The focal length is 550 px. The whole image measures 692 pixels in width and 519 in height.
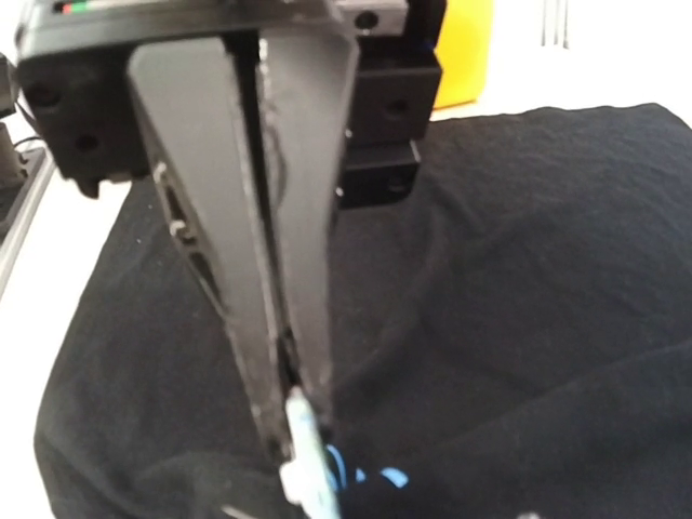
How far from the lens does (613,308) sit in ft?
0.937

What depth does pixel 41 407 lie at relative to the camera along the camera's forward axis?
0.253 metres

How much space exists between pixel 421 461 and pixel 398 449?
0.038ft

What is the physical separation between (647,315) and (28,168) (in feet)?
1.813

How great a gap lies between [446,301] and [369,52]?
194 mm

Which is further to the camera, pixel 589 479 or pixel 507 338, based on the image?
pixel 507 338

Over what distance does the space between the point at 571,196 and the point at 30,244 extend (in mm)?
422

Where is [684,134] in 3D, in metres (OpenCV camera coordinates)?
(0.337, -0.122, 0.480)

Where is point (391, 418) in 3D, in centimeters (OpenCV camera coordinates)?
(2.3, 7.1, 24.0)

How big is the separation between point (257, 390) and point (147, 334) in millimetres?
227

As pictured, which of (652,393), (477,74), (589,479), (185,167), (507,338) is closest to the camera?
(185,167)

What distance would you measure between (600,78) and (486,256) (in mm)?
451

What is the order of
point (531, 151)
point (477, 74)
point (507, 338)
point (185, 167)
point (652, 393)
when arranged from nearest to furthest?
point (185, 167) < point (652, 393) < point (507, 338) < point (531, 151) < point (477, 74)

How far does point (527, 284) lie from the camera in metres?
0.311

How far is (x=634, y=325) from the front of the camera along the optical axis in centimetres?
27.2

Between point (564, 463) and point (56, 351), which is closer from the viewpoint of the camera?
point (564, 463)

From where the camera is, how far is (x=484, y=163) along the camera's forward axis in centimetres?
45.1

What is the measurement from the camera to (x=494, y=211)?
1.260 ft

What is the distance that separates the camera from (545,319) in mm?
284

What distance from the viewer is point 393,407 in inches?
9.67

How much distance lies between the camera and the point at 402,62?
0.449 feet

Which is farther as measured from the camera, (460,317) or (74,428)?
(460,317)

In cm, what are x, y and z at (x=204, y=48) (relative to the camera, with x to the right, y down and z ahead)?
(-2.7, -4.2, 10.3)
